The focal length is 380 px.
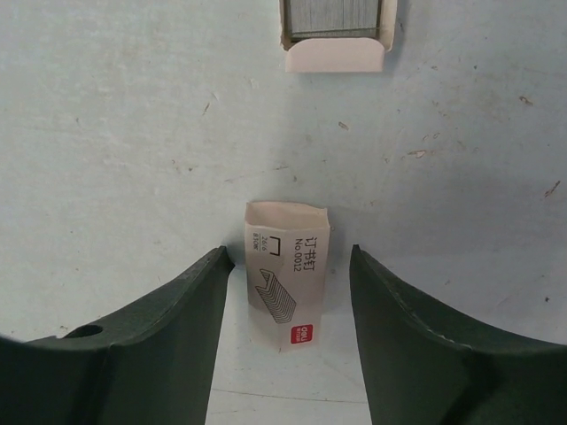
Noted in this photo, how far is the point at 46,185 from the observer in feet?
0.462

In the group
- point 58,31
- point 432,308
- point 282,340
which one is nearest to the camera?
point 432,308

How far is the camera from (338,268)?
0.156m

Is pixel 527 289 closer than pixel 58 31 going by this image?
No

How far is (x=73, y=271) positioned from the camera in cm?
15.7

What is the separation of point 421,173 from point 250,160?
62 millimetres

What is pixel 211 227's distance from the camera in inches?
5.82

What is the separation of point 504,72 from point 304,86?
0.218ft

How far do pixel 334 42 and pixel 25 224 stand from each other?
0.131 metres

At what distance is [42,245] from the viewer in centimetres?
15.2

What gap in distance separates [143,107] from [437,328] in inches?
4.37

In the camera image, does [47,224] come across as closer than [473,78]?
No

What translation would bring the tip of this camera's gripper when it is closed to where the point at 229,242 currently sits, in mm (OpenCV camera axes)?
(-23, -5, 1)

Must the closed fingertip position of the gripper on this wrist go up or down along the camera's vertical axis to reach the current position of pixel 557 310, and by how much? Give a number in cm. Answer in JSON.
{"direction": "down", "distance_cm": 2.7}

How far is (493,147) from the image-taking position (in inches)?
5.29

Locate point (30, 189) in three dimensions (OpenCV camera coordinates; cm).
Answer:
(-9.3, -0.8, 14.2)

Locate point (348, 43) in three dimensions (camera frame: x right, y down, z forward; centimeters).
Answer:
(1.8, -4.7, 10.6)

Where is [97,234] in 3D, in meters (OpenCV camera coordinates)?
(-0.072, 0.008, 0.149)

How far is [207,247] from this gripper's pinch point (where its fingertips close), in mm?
32

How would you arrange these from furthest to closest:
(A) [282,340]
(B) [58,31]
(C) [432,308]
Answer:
1. (A) [282,340]
2. (B) [58,31]
3. (C) [432,308]

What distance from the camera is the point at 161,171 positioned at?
0.138m

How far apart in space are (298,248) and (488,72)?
86 mm

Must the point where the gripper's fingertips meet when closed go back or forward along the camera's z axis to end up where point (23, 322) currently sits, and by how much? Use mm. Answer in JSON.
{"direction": "forward", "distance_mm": 18}

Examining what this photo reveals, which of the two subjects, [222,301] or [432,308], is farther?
[222,301]

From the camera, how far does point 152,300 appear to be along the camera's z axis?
93mm

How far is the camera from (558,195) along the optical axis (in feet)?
0.467

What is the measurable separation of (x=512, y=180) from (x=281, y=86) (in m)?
0.092
